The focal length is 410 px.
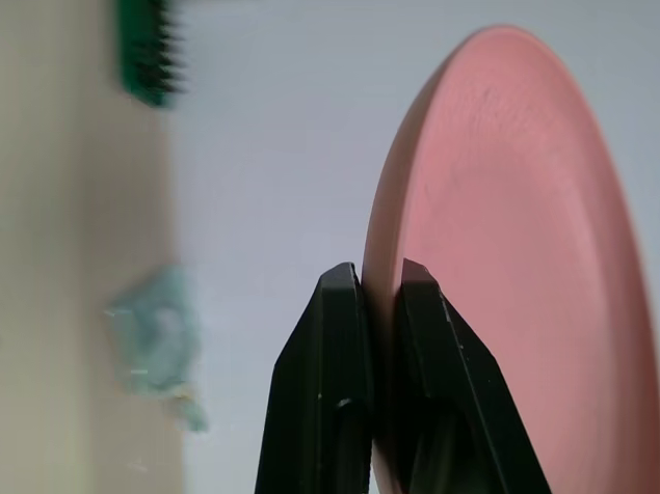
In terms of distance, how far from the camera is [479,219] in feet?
0.477

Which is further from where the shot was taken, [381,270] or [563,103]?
[563,103]

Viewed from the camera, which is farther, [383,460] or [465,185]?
[465,185]

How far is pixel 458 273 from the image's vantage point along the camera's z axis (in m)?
0.134

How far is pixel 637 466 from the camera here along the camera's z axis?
0.170m

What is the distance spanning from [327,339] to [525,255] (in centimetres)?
12.8

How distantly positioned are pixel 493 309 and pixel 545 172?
7.5cm

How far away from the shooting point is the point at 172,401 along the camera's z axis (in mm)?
514

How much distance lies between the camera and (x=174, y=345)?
0.530 metres

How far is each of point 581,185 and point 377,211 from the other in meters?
0.157

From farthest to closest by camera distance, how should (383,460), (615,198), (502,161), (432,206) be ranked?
(615,198) → (502,161) → (432,206) → (383,460)

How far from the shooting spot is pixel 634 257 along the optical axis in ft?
0.673

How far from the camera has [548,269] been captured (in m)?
0.178

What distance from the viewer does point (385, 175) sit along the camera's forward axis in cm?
8.8

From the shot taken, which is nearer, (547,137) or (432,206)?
(432,206)

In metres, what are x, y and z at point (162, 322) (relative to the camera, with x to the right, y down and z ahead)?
(-0.218, 0.098, 0.529)

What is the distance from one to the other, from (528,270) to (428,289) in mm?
111

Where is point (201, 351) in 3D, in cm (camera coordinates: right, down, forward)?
(-16.9, 13.7, 53.5)

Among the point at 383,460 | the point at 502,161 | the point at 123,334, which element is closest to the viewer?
the point at 383,460

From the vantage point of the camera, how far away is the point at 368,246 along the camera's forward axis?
0.083 m

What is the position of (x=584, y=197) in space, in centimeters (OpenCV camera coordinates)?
(12.2, -2.4, 19.6)

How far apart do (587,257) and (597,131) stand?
0.199 feet

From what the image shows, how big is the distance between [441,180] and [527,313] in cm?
7.3
